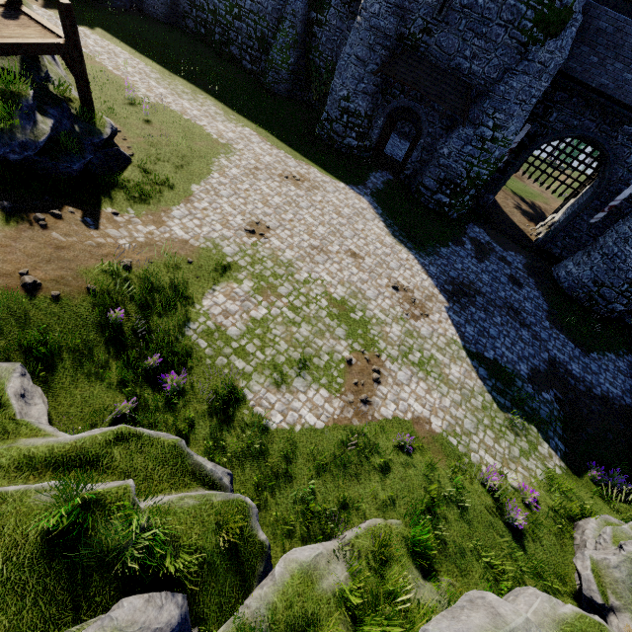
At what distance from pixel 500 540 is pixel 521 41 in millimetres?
21597

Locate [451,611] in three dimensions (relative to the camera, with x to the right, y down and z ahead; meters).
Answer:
(2.43, 5.29, 5.65)

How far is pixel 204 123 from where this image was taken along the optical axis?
1834 cm

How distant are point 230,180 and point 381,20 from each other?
12722 mm

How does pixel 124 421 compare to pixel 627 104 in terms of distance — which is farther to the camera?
pixel 627 104

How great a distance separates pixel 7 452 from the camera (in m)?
5.30

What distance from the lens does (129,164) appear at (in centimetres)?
1406

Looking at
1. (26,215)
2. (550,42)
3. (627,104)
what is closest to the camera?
(26,215)

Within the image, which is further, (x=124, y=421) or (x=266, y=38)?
(x=266, y=38)

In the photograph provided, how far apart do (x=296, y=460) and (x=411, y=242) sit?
1359 centimetres

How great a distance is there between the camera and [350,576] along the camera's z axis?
21.7 feet

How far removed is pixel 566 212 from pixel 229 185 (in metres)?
23.4

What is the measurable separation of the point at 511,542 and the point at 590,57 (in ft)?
76.2

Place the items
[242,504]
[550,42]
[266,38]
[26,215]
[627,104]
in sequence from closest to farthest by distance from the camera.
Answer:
[242,504], [26,215], [550,42], [627,104], [266,38]

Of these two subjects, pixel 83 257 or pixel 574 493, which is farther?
pixel 574 493

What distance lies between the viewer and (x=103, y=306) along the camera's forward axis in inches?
354

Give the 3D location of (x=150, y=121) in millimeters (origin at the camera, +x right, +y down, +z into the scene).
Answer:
(-8735, -10247, 16688)

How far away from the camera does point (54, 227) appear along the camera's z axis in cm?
959

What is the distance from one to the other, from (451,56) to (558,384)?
709 inches

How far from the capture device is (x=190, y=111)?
1880 centimetres

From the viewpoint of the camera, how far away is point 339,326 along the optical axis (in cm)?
1207

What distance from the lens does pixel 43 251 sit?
883cm

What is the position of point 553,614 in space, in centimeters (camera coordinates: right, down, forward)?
(491, 617, 653)
